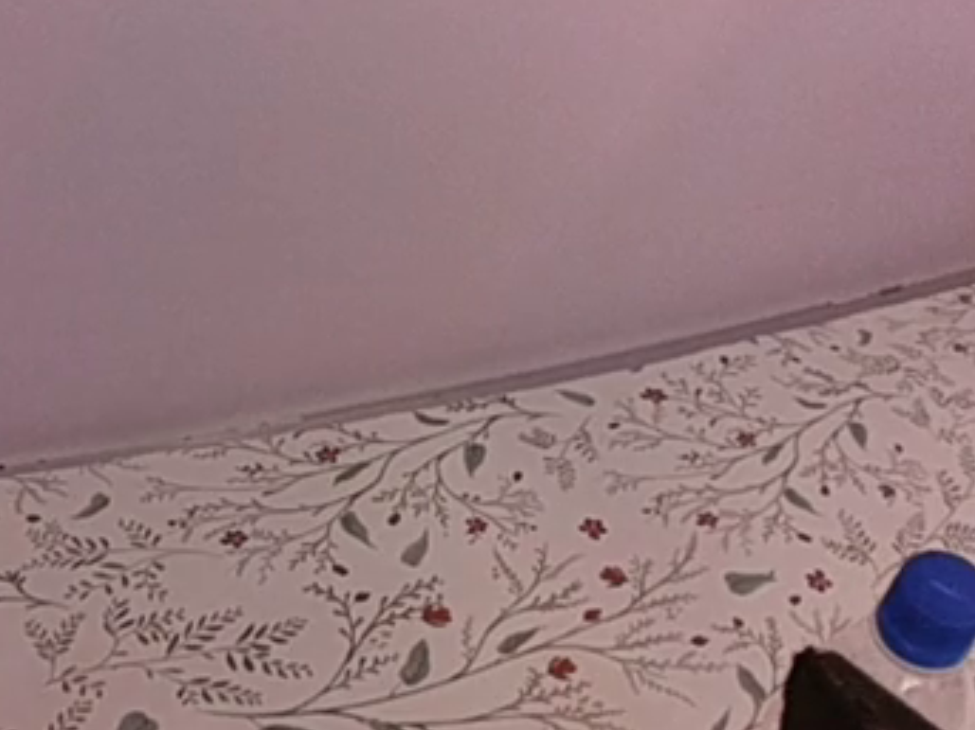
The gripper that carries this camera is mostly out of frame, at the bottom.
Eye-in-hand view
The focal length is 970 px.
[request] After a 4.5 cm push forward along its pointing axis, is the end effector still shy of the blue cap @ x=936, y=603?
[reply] yep
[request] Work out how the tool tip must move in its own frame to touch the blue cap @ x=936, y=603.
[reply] The TCP reaches the blue cap @ x=936, y=603 after a tool-frame translation of 15.2 cm right, 9.5 cm down and 8.9 cm forward.
